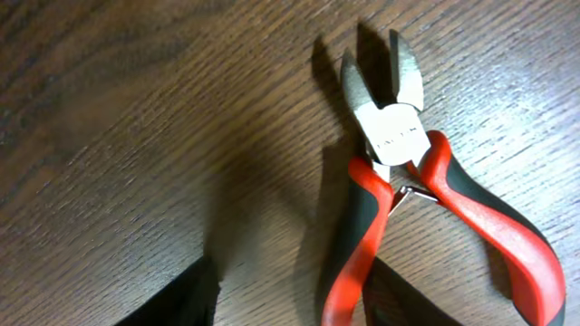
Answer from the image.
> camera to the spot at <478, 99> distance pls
About 7.5 cm.
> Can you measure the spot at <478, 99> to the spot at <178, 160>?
About 8.1 cm.
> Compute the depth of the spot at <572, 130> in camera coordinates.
About 7.8 cm.
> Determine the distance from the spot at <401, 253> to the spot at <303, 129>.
About 5.3 cm.
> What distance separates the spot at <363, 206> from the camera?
About 7.6 cm.
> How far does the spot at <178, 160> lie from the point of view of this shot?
About 8.1 cm.
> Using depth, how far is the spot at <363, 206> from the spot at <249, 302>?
About 5.6 cm.
